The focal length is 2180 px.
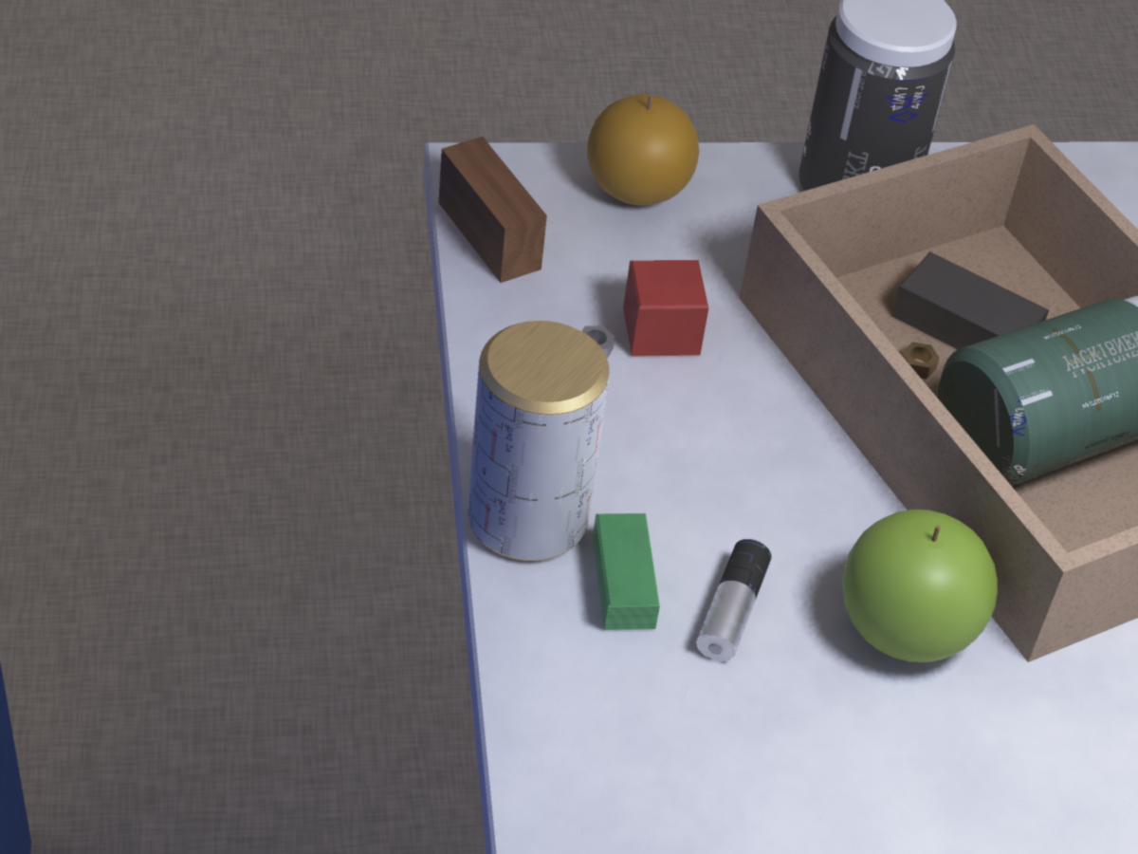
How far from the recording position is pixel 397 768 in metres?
2.04

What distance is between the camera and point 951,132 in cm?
276.5

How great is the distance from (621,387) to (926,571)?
0.24m

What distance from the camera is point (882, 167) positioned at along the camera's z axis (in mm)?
1337

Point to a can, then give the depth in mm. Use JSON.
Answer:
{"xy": [536, 438], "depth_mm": 1089}

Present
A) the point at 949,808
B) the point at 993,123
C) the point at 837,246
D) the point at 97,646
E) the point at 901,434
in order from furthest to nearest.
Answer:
the point at 993,123
the point at 97,646
the point at 837,246
the point at 901,434
the point at 949,808

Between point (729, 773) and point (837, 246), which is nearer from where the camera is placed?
point (729, 773)

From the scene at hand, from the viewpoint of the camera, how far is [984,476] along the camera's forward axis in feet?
3.71

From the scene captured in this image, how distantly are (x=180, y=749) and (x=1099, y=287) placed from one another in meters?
1.06

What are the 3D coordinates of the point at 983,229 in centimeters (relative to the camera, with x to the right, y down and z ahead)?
(26.2, -12.5, 137.5)

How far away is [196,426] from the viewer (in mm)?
2310

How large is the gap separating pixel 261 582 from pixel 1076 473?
1.12 m

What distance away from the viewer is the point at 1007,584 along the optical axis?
1141 millimetres

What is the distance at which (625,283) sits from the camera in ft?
4.33

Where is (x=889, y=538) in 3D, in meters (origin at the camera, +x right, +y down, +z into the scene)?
(0.163, 0.057, 1.106)

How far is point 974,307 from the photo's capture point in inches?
50.66

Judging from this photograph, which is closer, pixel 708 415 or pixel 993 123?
pixel 708 415

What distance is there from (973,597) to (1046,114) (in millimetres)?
1828
